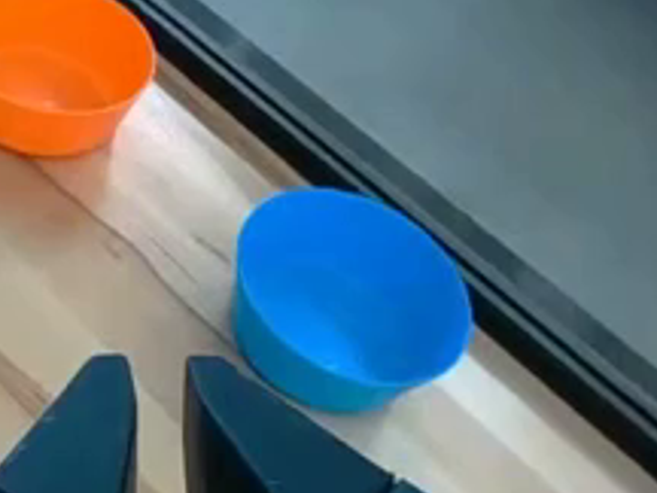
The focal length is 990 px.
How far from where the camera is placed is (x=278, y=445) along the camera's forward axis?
8.5cm

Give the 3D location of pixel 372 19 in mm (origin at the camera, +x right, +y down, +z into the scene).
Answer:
(91, -529, 2396)

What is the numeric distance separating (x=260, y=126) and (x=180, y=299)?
14.8 cm

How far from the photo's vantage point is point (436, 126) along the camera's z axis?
2.217 m

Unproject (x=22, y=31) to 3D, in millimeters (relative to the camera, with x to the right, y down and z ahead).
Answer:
(-180, -128, 567)

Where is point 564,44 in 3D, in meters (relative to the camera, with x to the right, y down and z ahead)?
(0.557, -0.500, 2.639)

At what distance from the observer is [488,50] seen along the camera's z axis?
2.494 m

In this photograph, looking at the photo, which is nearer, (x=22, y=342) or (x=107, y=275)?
(x=22, y=342)

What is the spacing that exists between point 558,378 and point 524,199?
163.3 centimetres

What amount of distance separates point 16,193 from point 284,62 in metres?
1.696

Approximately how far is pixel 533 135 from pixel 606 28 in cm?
58.4

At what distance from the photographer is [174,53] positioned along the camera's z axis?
24.61 inches

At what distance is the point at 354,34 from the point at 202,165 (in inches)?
71.25

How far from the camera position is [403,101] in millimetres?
2232

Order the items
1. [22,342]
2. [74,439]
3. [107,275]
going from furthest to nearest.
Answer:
[107,275]
[22,342]
[74,439]

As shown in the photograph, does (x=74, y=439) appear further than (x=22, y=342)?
No

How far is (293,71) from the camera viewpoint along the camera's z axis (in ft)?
7.060

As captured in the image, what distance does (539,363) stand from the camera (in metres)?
0.567

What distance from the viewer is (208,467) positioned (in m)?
0.096

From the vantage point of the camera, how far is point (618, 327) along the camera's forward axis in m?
2.024

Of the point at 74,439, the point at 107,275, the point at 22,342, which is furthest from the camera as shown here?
the point at 107,275

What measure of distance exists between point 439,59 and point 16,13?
1900 millimetres
